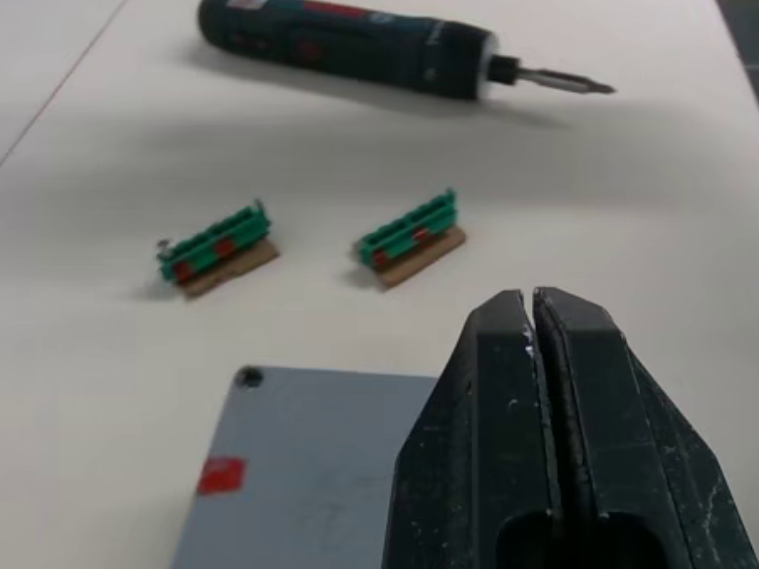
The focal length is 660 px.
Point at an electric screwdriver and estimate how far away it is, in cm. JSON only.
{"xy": [437, 57], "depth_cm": 34.3}
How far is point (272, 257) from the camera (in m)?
0.289
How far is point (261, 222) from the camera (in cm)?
28.2
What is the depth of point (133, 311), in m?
0.271
